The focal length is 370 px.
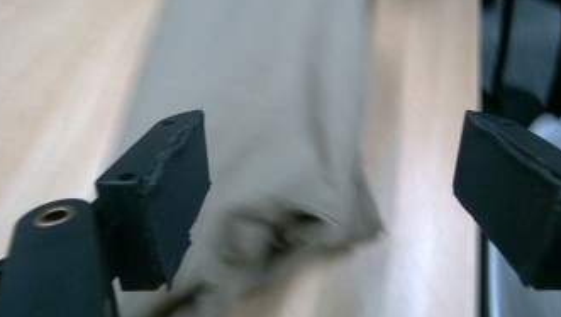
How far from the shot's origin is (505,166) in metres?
0.08

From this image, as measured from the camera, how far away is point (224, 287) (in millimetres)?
170

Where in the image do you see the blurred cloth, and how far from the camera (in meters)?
(272, 111), 0.206 meters

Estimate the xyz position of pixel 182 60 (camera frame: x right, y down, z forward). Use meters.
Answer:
(-0.062, -0.063, 0.238)

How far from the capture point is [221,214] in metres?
0.18

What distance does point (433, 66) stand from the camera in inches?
9.47

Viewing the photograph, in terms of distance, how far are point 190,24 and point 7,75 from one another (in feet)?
0.40

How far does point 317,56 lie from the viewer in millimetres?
224

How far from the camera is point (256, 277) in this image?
0.567ft

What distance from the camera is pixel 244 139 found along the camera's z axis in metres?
0.20

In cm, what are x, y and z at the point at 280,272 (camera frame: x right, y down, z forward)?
(0.0, 5.3, 17.3)

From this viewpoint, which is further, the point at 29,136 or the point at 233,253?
the point at 29,136

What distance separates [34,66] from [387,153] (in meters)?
0.24

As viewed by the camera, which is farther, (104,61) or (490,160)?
(104,61)

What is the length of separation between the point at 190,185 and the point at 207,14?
19.6 centimetres

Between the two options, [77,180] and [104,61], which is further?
[104,61]

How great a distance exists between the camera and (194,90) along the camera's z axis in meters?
0.22

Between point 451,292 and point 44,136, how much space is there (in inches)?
9.20
